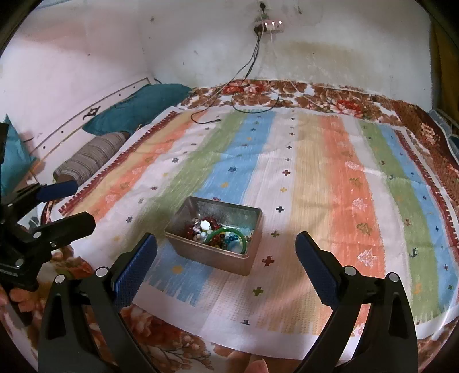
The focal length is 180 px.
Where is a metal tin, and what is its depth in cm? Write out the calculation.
Position in the image: (228, 214)
Endpoints: (204, 263), (221, 201)
Apparent span = √((221 - 204)² + (263 - 201)²) = 64 px
Real span ≈ 11.1 cm
Distance = focal length · real span / apparent span = 180 · 11.1 / 64 = 31.2 cm
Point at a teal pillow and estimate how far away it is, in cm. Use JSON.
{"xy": [145, 104], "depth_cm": 84.8}
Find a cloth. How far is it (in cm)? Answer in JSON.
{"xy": [96, 153], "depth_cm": 61.4}
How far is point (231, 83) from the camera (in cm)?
99.9
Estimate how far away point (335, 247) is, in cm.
26.0
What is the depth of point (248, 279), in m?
0.25
